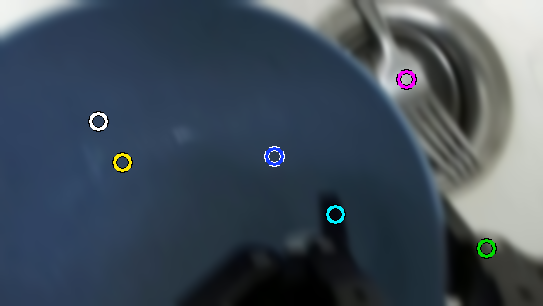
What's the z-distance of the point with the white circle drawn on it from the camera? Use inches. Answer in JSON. {"result_in": 6.8}
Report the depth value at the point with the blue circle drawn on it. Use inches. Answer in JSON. {"result_in": 7.4}
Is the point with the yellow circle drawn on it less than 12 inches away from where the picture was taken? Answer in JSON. {"result": true}
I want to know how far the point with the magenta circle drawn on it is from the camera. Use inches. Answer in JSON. {"result_in": 9.2}
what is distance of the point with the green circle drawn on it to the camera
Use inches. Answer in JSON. {"result_in": 4.7}
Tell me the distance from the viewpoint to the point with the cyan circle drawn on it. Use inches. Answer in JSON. {"result_in": 5.8}
